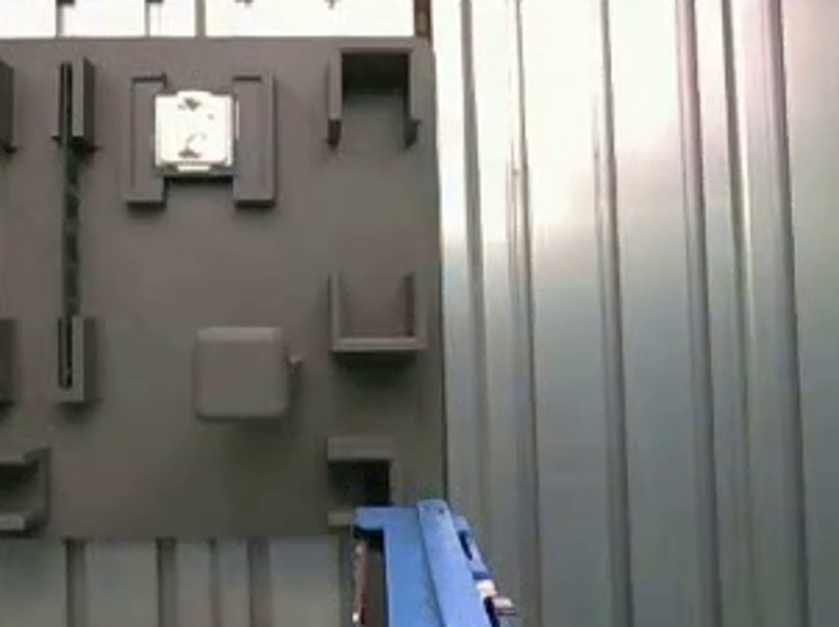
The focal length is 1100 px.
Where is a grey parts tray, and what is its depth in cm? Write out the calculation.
Pixel: (201, 217)
Opposite edges: (198, 40), (198, 536)
Size in pixels = 536 - 40 = 496 px
Real size ≈ 21.6 cm
Distance = focal length × real size / size in pixels = 1100 × 21.6 / 496 = 47.9 cm
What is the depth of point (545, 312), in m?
0.49
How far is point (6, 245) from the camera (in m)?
0.47
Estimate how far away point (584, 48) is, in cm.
49.6
